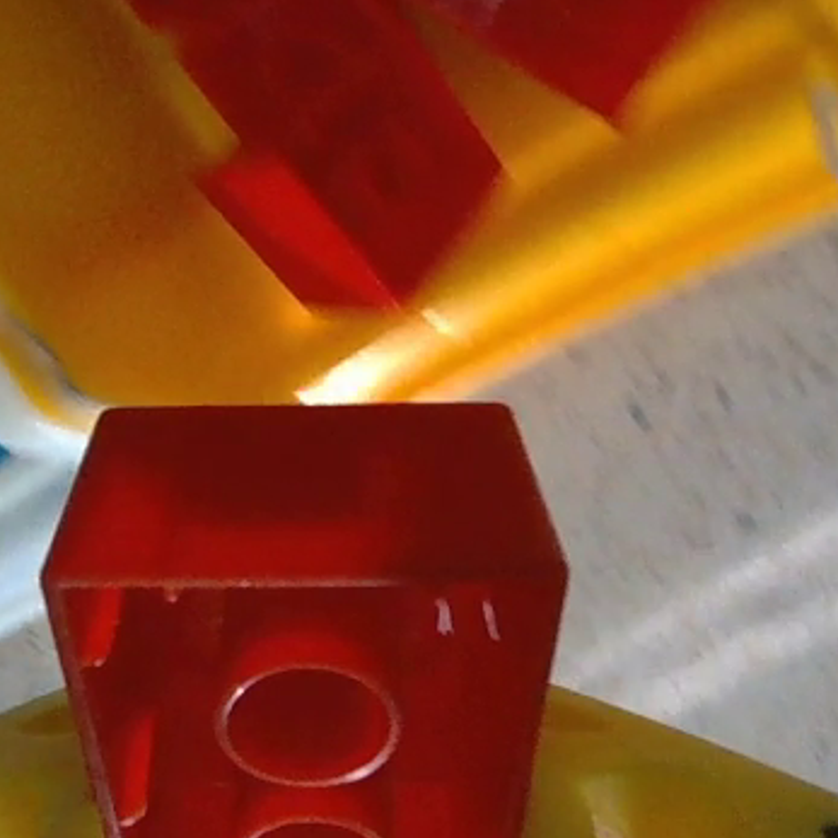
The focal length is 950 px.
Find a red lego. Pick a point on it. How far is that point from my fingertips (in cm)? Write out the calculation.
Where the fingertips would meet: at (317, 727), depth: about 9.3 cm
Red lego: at (307, 597), depth: about 5.4 cm
Ahead = object depth - fingertip depth = 5.4 - 9.3 = -3.9 cm
Right of the fingertips: about -0.1 cm
Down from the fingertips: about -2.2 cm
Total distance = sqrt(ahead^2 + right^2 + down^2) = sqrt((-3.9)^2 + (-0.1)^2 + (-2.2)^2) = 4.5 cm
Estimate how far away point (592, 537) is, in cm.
20.3
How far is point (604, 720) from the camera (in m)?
0.08
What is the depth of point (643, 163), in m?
0.14
